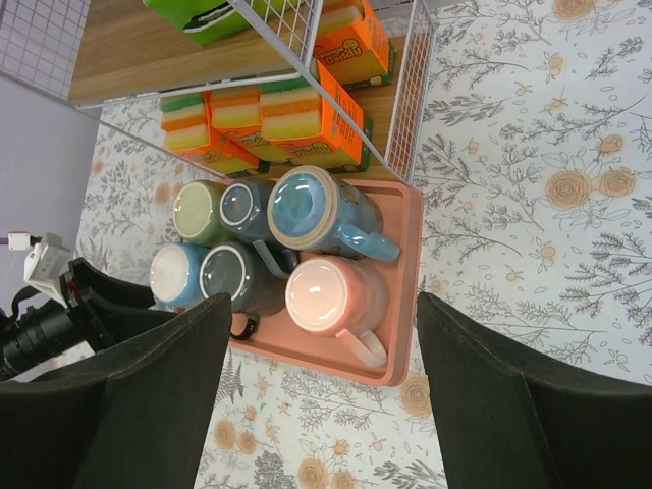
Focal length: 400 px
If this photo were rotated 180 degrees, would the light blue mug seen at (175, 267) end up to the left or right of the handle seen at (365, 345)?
right

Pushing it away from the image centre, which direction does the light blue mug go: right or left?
left

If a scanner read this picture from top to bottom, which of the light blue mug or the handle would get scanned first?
the light blue mug

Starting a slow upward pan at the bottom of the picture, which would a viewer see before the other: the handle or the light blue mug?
the handle

